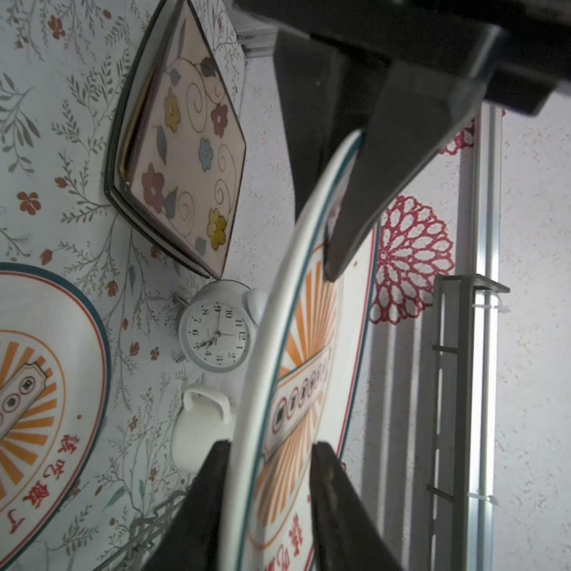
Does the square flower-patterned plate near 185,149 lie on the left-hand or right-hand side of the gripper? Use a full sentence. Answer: The lateral correction needed for the square flower-patterned plate near 185,149 is to the left.
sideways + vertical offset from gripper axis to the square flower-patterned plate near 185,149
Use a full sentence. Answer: To center the square flower-patterned plate near 185,149 on the tool axis, the gripper moves 97 mm to the left and 52 mm up.
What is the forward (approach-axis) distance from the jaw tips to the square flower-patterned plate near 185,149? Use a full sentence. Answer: The fingertips would come level with the square flower-patterned plate near 185,149 after a forward move of 303 mm.
